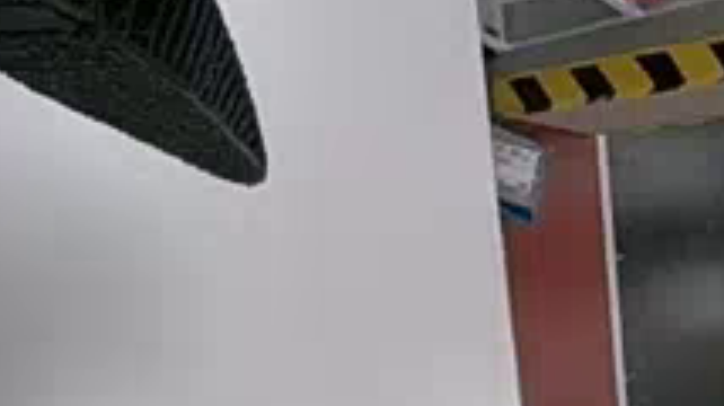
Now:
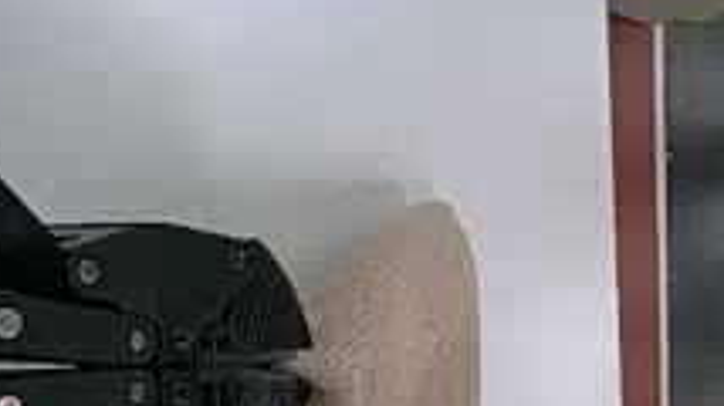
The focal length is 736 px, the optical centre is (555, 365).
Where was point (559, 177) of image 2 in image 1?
out of view
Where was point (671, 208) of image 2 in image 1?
[625, 305]
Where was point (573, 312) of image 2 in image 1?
out of view
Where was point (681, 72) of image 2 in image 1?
[627, 173]
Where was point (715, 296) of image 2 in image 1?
[675, 384]
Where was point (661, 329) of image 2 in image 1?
out of view
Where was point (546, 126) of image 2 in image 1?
out of view
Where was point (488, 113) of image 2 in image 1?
out of view
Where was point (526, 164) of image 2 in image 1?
out of view
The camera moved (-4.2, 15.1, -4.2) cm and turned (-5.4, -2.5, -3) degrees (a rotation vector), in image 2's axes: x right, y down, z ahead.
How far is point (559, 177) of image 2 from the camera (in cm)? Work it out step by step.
Same point in image 1: out of view, so can't triangulate
Depth: about 46.5 cm
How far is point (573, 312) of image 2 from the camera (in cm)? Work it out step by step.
Same point in image 1: out of view, so can't triangulate
Depth: about 49.7 cm
